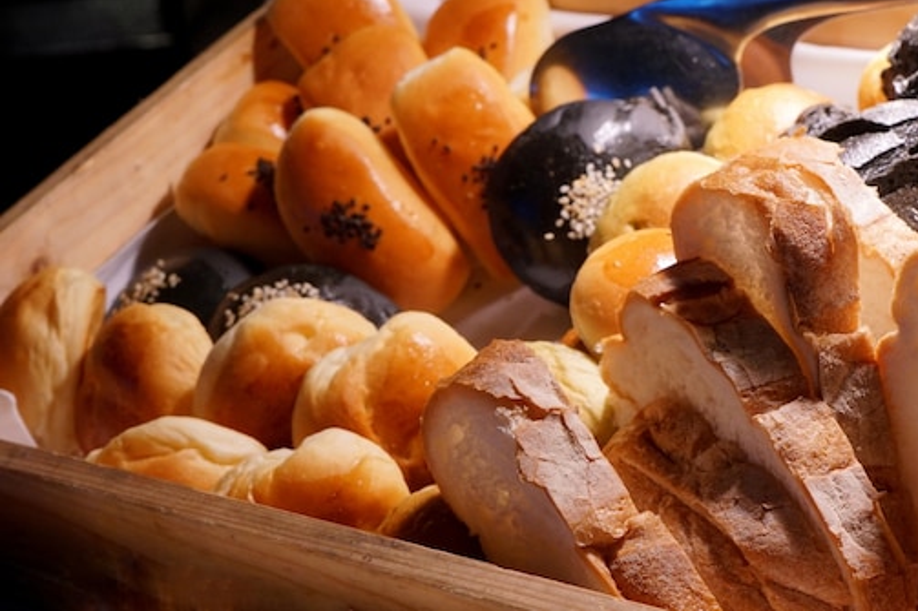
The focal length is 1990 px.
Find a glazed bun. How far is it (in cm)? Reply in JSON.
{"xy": [460, 141], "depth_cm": 81.8}
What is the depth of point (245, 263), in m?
0.85
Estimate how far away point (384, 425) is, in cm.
70.1
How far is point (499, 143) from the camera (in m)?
0.82
